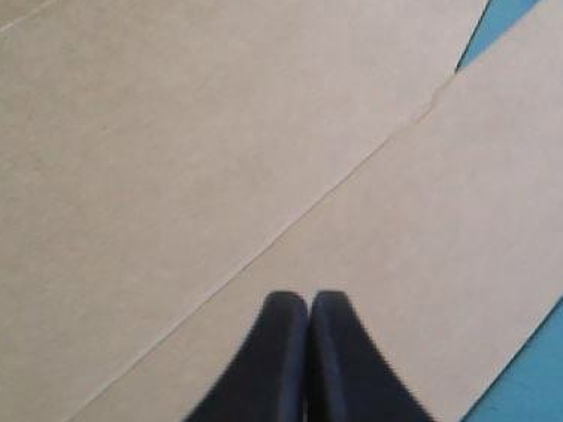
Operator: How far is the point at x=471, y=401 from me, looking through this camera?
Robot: That's 26.8 centimetres.
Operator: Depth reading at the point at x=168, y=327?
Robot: About 28.3 centimetres.
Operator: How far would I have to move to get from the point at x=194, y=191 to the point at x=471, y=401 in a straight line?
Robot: My estimate is 13.8 centimetres.
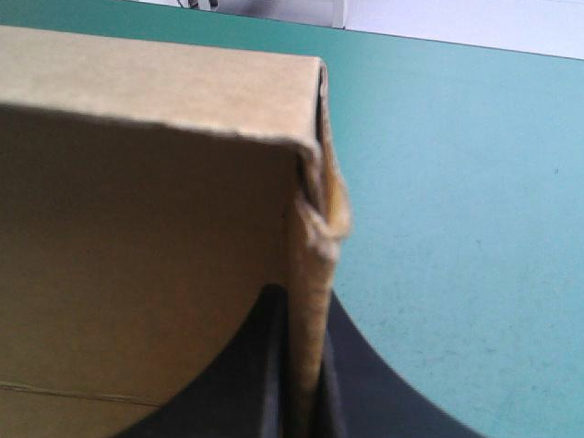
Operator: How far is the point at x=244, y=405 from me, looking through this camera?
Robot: That's 6.9 centimetres.
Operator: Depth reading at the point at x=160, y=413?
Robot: About 6.7 centimetres.
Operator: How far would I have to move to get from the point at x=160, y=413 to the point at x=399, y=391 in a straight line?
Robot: My estimate is 3.7 centimetres.
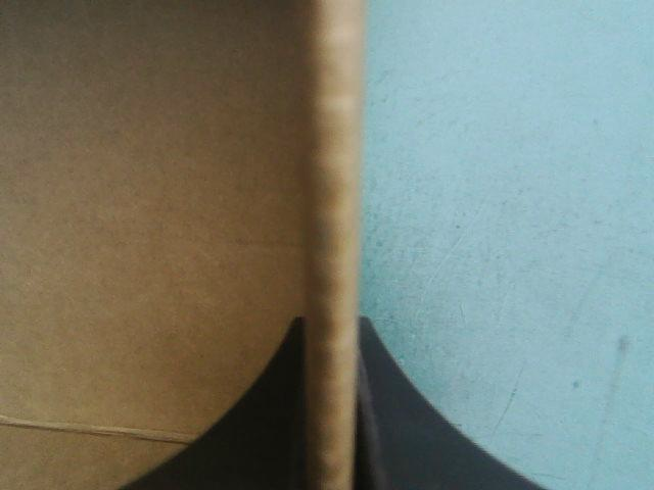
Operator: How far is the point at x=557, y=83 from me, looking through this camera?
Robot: That's 35.3 centimetres.
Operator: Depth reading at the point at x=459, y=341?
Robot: About 31.6 centimetres.
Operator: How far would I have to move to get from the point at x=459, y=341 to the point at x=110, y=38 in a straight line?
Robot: My estimate is 25.6 centimetres.
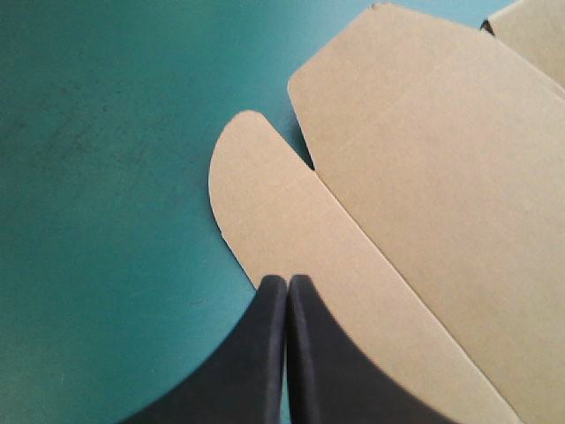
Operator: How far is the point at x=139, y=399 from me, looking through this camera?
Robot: That's 31.6 centimetres.
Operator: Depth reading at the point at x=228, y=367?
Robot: About 7.5 centimetres.
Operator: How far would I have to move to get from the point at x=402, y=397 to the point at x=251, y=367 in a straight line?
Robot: My estimate is 2.5 centimetres.
